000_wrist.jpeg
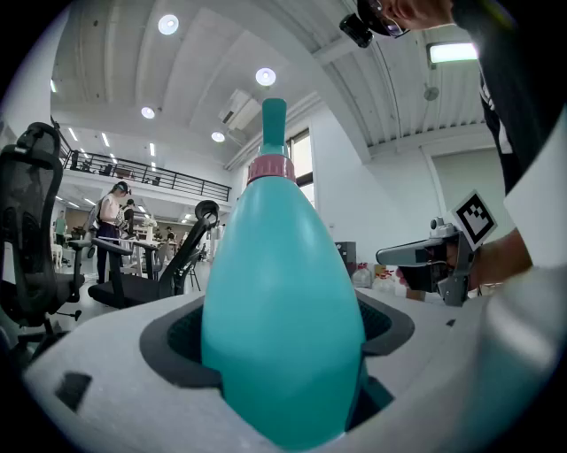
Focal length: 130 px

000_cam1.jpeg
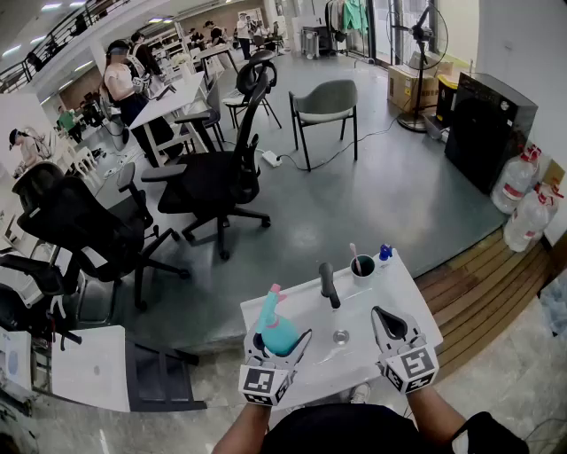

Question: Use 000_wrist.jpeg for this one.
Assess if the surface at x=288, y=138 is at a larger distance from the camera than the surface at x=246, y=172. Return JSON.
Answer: {"answer": false}

